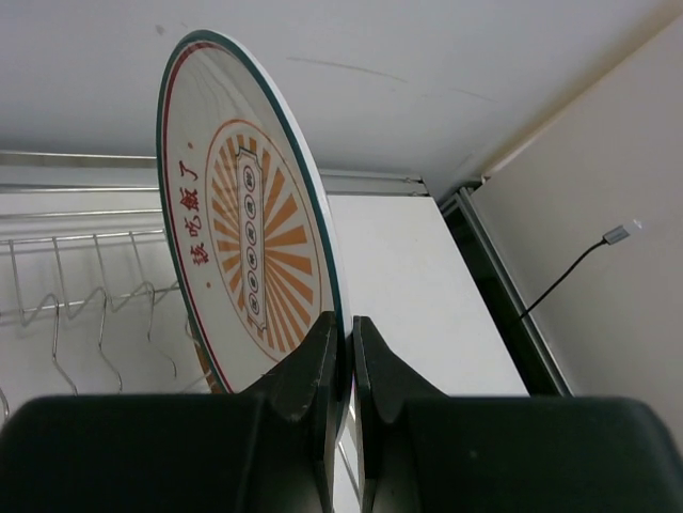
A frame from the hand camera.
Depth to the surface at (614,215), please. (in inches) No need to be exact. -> Looks like 28in.
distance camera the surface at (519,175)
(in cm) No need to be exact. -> It's roughly 83cm from the lens.
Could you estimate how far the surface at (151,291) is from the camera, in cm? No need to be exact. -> I'd estimate 40cm.
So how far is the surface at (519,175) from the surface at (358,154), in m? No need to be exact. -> My estimate is 0.36m.
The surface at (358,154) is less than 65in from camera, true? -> Yep.
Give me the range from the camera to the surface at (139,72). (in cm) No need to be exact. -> 40cm.
